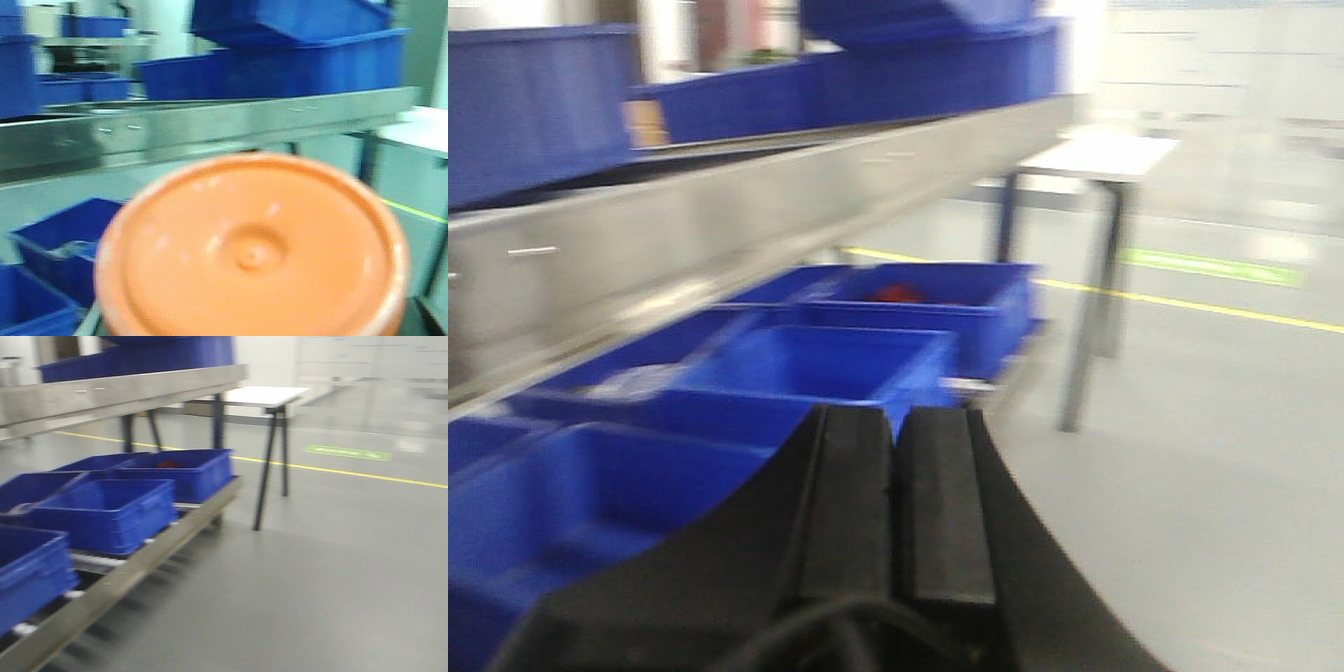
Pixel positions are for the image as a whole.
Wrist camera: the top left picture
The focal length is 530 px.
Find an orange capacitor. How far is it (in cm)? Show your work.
Pixel: (253, 293)
Opposite edges: (101, 308), (404, 308)
Span in the image = 404 - 101 = 303 px
Actual span: about 4.4 cm
Distance = focal length * actual span / span in the image = 530 * 4.4 / 303 = 7.7 cm
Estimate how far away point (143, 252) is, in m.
0.08
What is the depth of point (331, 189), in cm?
8.8
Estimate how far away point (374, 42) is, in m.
1.19
